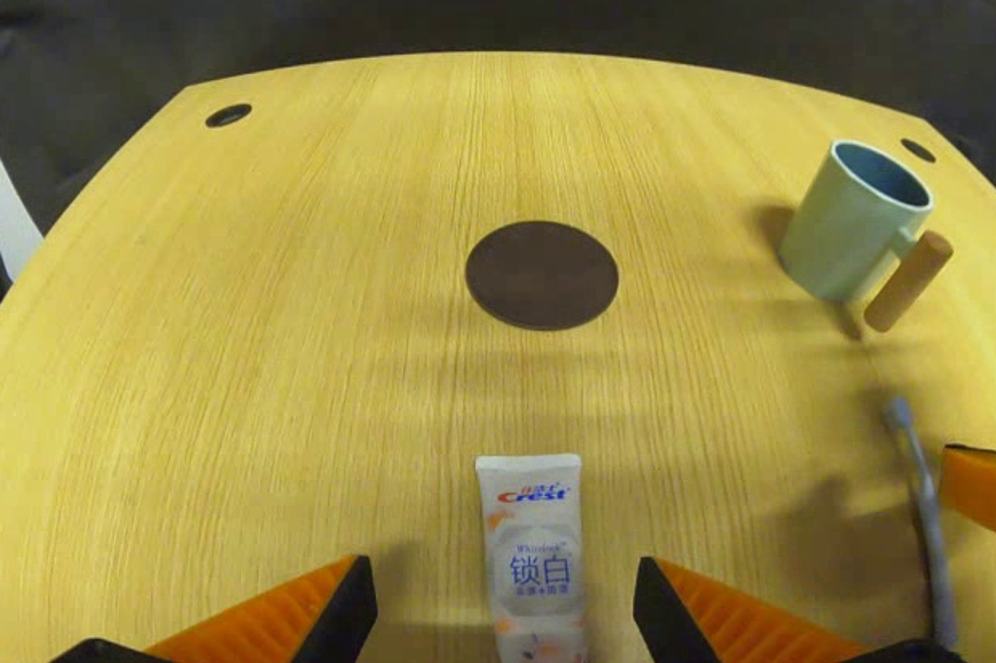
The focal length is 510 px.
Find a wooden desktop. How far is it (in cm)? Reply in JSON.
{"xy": [249, 323], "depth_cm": 30.2}
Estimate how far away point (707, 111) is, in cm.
46.0
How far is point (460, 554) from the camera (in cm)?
22.6
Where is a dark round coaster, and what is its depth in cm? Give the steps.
Position in the image: (542, 275)
Endpoints: (465, 276), (619, 276)
Size in pixels = 619 - 465 = 154 px
True size ≈ 9.8 cm
Distance from the camera = focal length · true size / size in pixels = 510 · 9.8 / 154 = 32.5 cm
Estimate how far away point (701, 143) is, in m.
0.421
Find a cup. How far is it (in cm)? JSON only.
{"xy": [853, 219], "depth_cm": 25.9}
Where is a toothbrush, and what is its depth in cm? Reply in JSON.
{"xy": [924, 516], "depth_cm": 21.8}
